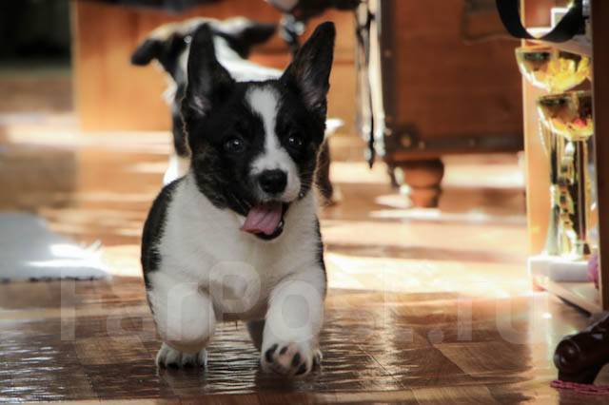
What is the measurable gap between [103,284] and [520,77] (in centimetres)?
187

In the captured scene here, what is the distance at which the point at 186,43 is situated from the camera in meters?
6.36

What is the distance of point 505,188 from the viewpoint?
7008mm

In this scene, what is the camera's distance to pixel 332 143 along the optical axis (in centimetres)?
961

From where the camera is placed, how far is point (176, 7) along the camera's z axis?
398 inches

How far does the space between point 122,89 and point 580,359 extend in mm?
8239

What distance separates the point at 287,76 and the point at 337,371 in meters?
0.45

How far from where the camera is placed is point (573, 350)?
2.75m

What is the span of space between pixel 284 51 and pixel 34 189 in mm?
2519

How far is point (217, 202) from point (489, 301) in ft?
3.66

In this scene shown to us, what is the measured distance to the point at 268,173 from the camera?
2686 millimetres

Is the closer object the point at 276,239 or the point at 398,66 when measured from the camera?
the point at 276,239

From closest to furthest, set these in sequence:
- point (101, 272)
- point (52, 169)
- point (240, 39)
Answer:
point (101, 272) → point (240, 39) → point (52, 169)

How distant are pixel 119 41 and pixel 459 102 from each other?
5145 mm

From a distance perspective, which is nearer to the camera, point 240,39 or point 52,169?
point 240,39

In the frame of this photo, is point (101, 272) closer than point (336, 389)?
No

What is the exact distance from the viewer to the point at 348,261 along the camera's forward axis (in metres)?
4.75

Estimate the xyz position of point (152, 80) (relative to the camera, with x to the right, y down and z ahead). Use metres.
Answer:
(-0.82, -0.66, 10.75)

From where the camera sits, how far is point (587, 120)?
12.7ft

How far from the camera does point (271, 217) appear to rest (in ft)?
9.28

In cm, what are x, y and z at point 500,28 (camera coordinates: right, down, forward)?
(55, -48, 557)

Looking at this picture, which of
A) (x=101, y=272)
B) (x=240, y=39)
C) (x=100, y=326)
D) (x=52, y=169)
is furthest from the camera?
(x=52, y=169)

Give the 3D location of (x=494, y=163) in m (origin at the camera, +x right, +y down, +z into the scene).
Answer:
(0.80, -0.16, 8.41)
